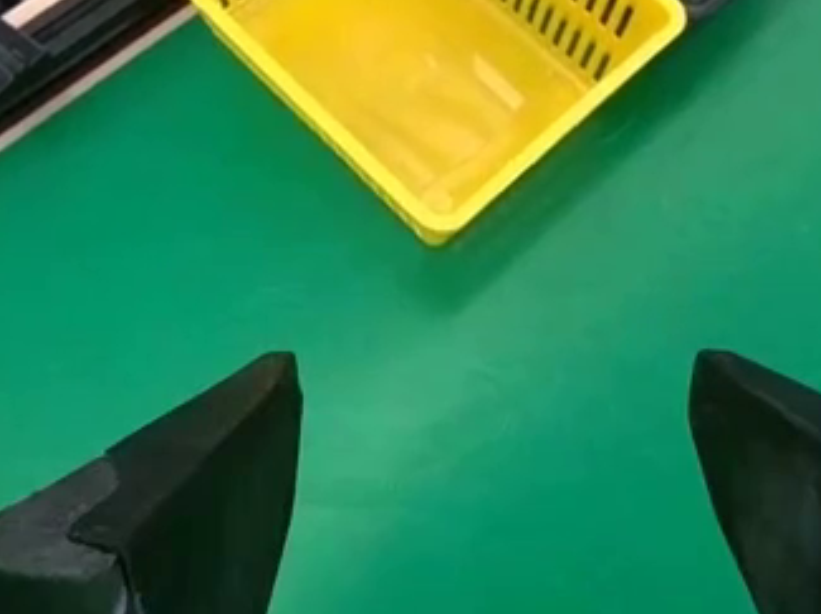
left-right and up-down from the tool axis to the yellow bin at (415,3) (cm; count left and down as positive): [1.3, -3.8]
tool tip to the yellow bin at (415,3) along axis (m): 0.233
